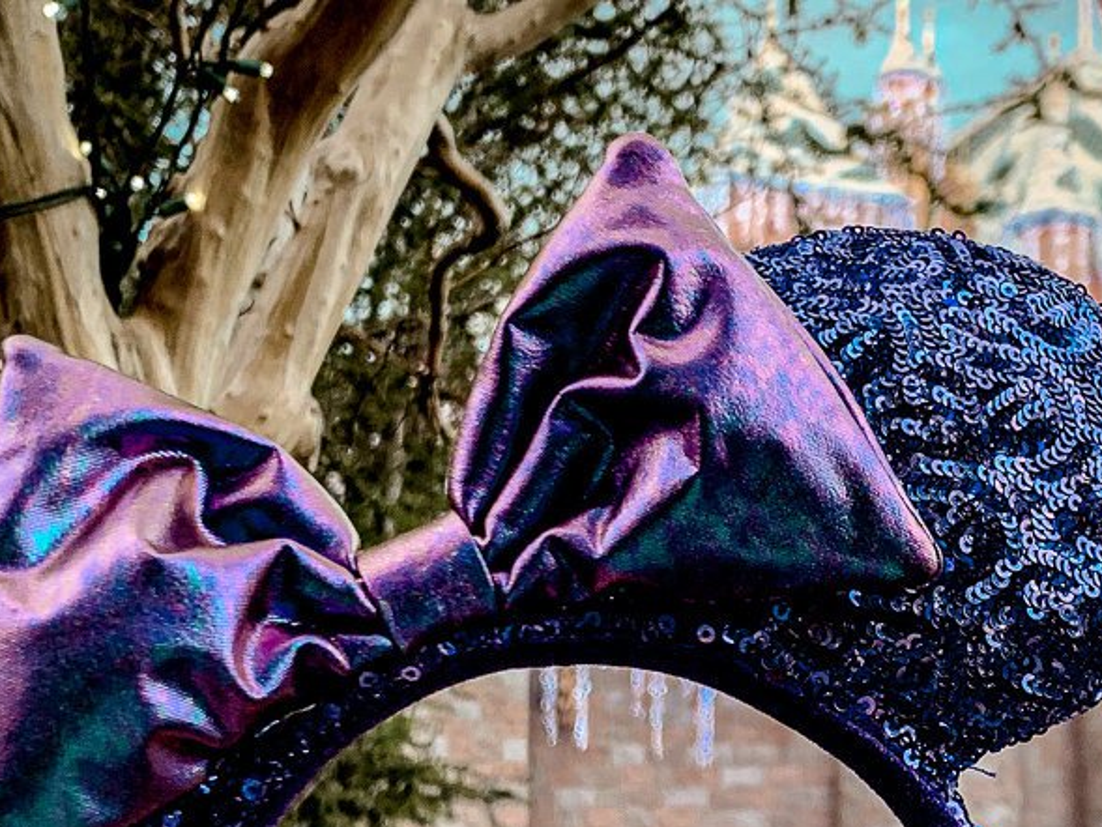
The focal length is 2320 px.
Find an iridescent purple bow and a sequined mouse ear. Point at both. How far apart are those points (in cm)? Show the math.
Iridescent purple bow: at (274, 573), depth ~ 39.9 cm
Sequined mouse ear: at (1000, 479), depth ~ 41.1 cm
Gap in the image plane ~ 12.7 cm
Depth gap = 41.1 - 39.9 = 1.2 cm
Distance = sqrt(gap in the image plane**2 + depth gap**2) = sqrt(12.7**2 + 1.2**2) = 12.8 cm
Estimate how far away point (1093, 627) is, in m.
0.413
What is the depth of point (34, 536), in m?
0.397
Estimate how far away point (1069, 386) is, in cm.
41.3
